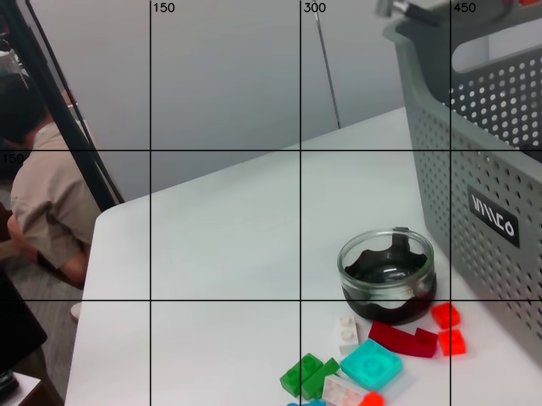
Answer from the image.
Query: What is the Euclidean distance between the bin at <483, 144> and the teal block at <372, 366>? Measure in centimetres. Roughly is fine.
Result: Roughly 17 cm in a straight line.
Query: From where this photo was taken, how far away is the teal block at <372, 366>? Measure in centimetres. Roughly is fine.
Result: About 37 cm from the camera.
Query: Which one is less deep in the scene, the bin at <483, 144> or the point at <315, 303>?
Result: The closer one is the bin at <483, 144>.
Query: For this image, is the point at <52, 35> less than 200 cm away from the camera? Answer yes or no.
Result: yes
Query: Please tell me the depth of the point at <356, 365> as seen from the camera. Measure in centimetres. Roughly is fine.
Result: About 37 cm from the camera.
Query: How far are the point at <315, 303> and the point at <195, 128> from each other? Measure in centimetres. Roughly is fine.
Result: Close to 45 cm.
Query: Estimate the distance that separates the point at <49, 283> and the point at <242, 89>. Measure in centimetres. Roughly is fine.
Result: Somewhere around 158 cm.
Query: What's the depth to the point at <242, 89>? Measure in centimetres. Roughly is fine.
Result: Depth: 79 cm.
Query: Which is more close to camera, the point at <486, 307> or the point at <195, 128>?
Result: The point at <486, 307> is closer.
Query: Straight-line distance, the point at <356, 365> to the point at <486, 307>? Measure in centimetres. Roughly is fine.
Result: My estimate is 11 cm.
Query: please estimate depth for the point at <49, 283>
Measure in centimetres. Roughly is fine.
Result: 204 cm from the camera.
